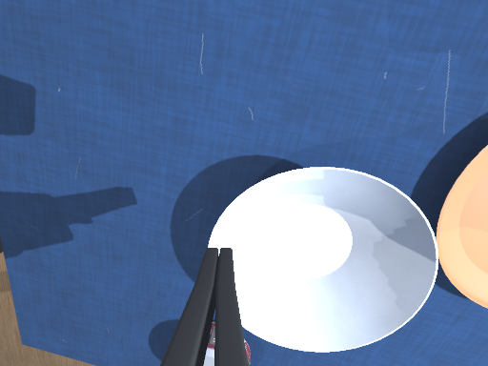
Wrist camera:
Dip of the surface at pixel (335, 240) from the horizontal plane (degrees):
0
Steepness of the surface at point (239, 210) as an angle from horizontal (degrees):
45
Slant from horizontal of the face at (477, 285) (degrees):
24
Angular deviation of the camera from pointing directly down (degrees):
20
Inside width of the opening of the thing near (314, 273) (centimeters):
15.4
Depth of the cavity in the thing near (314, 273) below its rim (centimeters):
3.7
